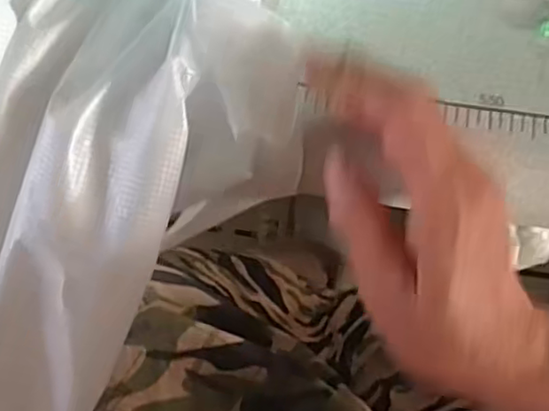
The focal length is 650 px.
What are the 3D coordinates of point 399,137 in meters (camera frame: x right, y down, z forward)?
(0.045, -0.024, 0.234)

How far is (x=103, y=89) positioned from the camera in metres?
0.285

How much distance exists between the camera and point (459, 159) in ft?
0.778

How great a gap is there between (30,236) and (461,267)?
0.186 meters

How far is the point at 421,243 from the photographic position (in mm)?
238

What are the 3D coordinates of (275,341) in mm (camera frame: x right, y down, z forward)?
(1, 108, 514)

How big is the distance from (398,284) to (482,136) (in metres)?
0.095

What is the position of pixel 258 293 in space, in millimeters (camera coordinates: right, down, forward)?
(-16, 86, 637)

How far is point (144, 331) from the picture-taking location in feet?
1.518

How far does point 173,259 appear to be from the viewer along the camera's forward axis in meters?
0.550

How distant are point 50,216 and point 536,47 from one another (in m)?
0.240

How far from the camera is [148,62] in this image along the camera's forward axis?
287 millimetres

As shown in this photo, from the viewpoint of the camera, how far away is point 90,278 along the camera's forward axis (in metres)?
0.292

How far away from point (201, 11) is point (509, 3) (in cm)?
15.5

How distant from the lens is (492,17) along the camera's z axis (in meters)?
0.319

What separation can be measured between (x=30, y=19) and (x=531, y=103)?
0.233 meters

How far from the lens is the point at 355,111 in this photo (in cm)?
24.2
